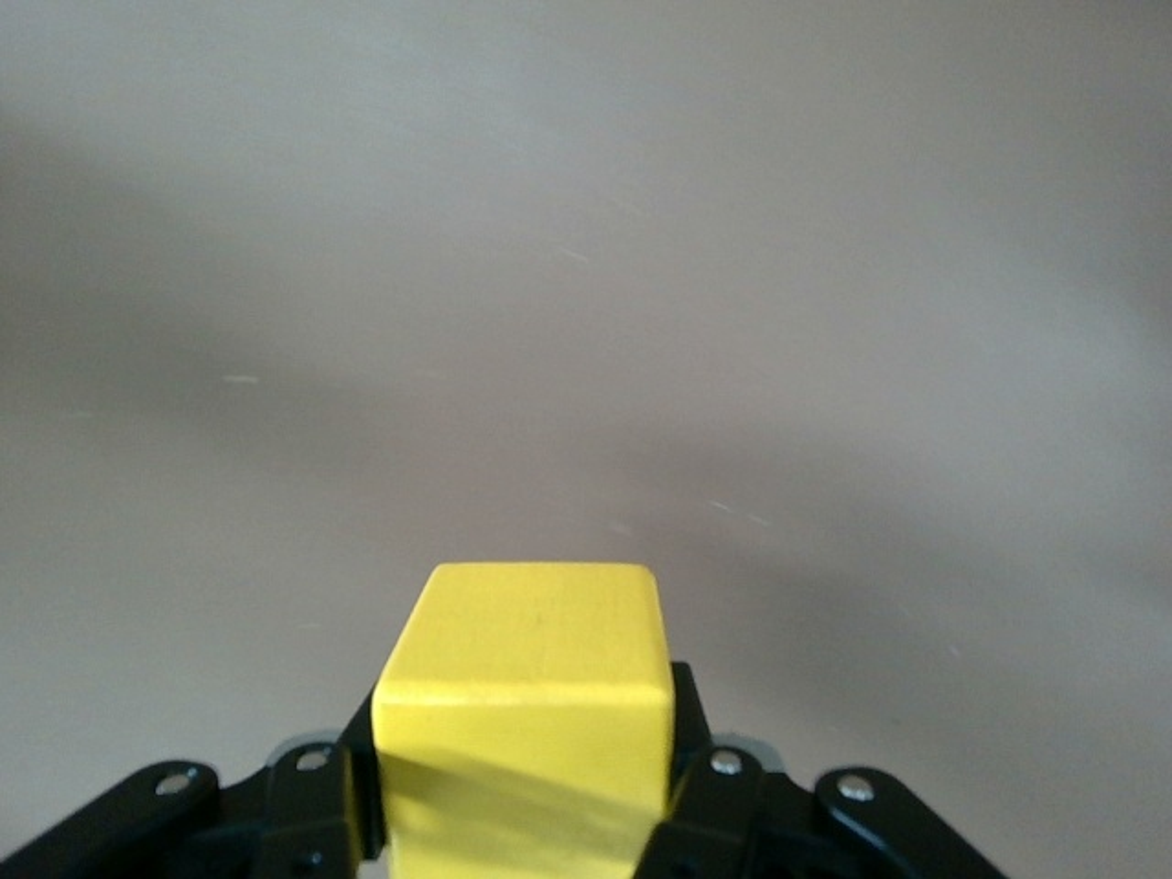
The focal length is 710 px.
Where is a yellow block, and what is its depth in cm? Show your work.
Position in the image: (522, 709)
Opposite edges: (372, 721), (671, 721)
Apparent span = 671 - 372 = 299 px
Physical span ≈ 4.9 cm
Distance = focal length * physical span / apparent span = 710 * 4.9 / 299 = 11.6 cm
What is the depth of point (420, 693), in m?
0.116
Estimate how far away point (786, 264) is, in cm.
34.8
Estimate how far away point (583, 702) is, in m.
0.115
